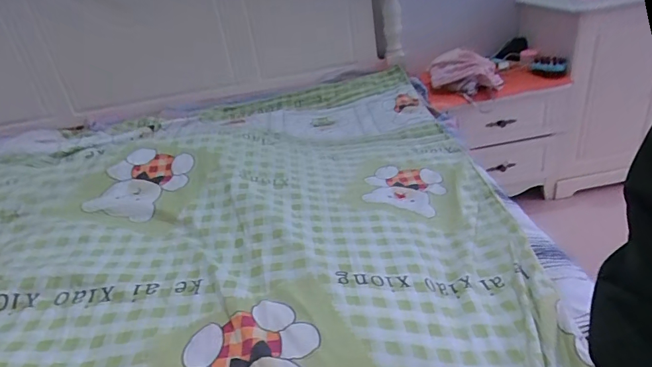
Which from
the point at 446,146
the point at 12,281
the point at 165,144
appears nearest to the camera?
the point at 12,281

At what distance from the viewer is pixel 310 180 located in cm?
95.3

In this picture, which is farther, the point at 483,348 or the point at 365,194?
the point at 365,194

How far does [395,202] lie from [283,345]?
456mm

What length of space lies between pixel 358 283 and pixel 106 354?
35.8 cm

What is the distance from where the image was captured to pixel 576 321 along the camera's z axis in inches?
23.67

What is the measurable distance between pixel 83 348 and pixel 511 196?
1529 mm

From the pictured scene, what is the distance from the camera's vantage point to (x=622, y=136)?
5.403 ft

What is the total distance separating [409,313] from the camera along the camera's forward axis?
23.11 inches

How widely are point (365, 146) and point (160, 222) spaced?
0.59 meters

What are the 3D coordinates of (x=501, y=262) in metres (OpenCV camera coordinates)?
(0.306, 0.137, 0.732)

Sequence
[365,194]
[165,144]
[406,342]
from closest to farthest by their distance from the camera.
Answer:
[406,342] → [365,194] → [165,144]

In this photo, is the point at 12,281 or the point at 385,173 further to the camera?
the point at 385,173

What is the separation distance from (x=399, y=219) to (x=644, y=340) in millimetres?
471

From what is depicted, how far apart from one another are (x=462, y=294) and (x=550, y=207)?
47.23 inches

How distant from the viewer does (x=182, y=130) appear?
4.618 feet

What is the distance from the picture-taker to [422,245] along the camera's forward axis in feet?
2.47

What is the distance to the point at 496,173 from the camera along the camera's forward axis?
62.72 inches

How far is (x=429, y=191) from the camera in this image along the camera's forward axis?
0.95 m

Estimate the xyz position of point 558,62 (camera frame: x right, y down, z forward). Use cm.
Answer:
(85.9, -44.6, 154.6)

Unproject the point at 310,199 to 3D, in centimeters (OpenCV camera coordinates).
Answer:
(-3.3, 3.3, 87.9)

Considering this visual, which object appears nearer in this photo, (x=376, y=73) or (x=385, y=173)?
(x=385, y=173)

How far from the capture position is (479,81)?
4.878 feet
